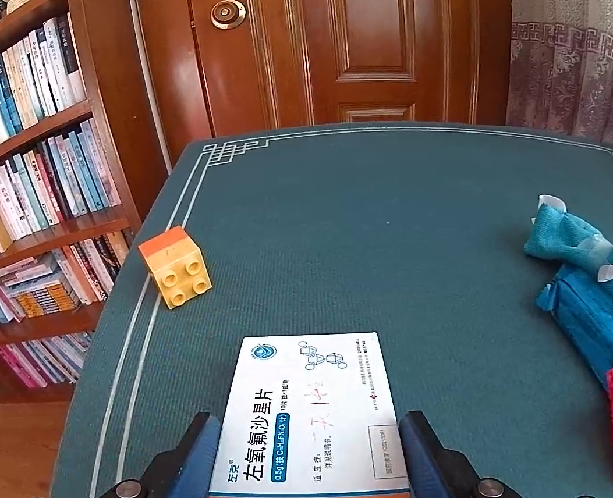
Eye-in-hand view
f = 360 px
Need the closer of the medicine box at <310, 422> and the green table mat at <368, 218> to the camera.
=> medicine box
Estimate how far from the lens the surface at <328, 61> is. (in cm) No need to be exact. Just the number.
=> 73
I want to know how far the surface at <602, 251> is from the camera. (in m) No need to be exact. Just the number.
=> 0.18
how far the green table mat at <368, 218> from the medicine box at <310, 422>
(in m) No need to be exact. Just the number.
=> 0.19
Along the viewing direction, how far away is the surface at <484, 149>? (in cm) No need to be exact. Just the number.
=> 39
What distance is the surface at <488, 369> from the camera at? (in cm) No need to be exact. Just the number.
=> 16
